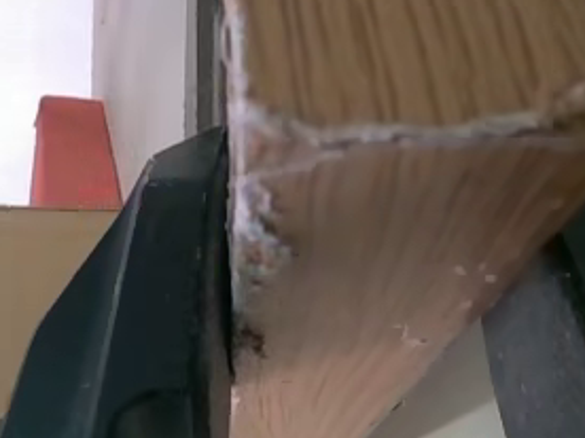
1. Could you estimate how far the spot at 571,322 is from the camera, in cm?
That's 6.5 cm.
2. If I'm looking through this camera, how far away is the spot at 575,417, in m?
Looks like 0.066 m.
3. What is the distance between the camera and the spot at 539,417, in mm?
It's 73 mm away.
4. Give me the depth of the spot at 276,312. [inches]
I'd say 2.8 in.
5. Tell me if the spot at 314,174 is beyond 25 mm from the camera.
Yes
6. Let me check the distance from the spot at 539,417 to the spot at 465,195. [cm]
Just about 2.6 cm.
